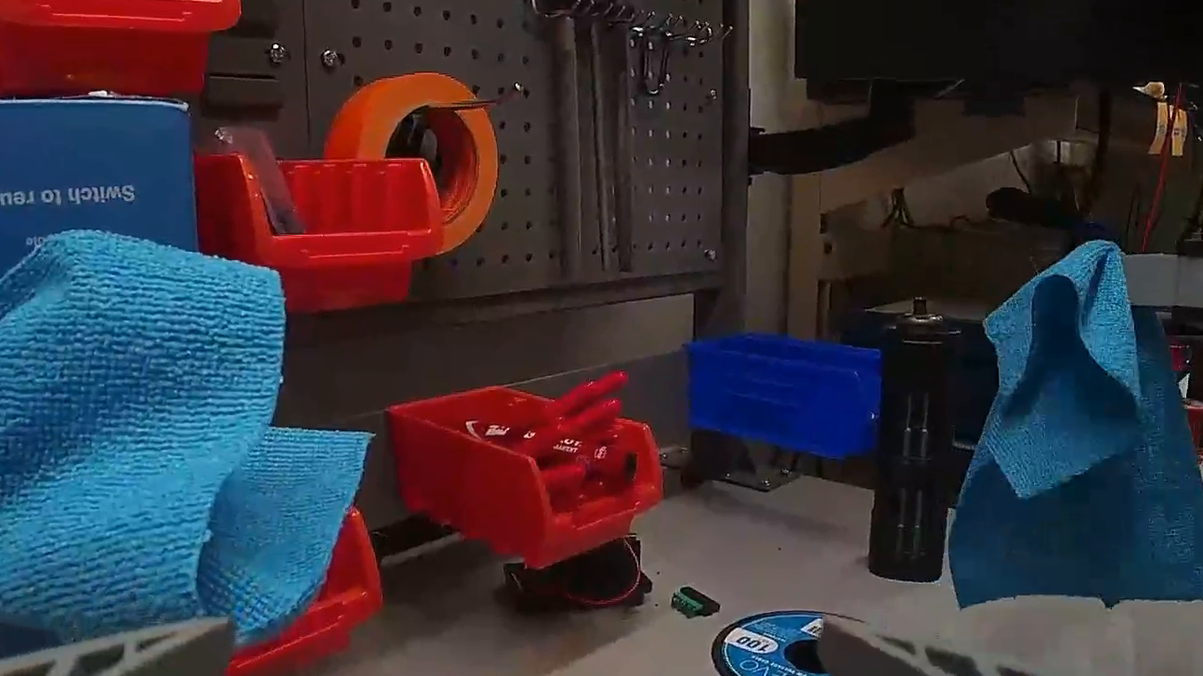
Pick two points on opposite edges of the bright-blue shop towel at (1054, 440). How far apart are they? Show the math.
Physical size ≈ 15.5 cm
Edge pixels: (1018, 290), (1093, 599)
Apparent size = √((1093 − 1018)² + (599 − 290)²) = 318 px
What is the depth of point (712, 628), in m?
0.62
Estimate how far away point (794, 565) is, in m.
0.73
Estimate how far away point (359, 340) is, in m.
0.62
